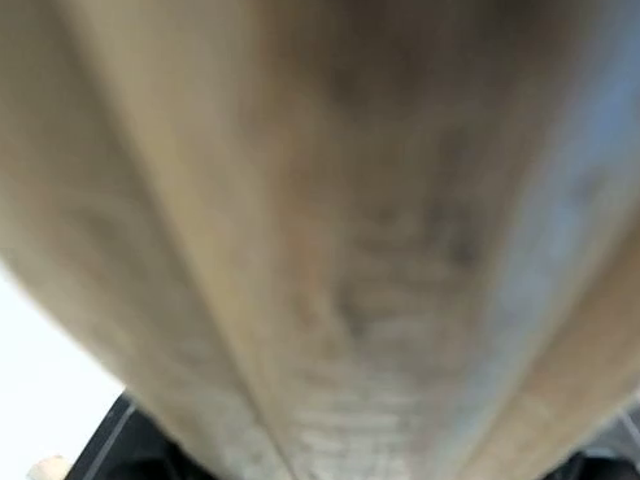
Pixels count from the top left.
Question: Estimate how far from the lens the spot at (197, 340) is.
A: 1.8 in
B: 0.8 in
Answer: A

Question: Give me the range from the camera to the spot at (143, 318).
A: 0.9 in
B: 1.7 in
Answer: B

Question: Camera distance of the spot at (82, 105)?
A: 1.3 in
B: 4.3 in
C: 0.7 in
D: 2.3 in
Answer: A

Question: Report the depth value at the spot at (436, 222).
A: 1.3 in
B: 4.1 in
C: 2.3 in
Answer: A

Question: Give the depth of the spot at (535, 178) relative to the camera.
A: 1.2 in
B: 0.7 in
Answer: A

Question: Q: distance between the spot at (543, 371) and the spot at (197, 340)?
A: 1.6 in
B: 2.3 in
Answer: A

